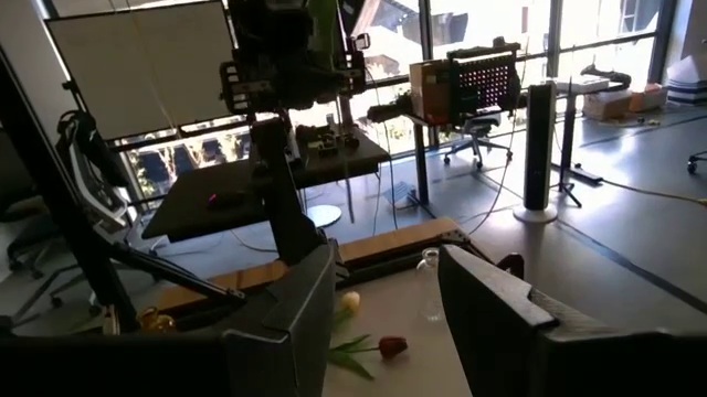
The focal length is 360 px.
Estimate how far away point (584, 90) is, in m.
2.53
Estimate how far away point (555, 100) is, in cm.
228.6
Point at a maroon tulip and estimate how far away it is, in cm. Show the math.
Pixel: (391, 343)
Edges: (378, 347), (407, 347)
Size in the image = 407 - 378 = 29 px
Physical size ≈ 4.7 cm
Distance = focal length * physical size / size in the image = 360 * 4.7 / 29 = 58.3 cm
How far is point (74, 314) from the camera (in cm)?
230.6
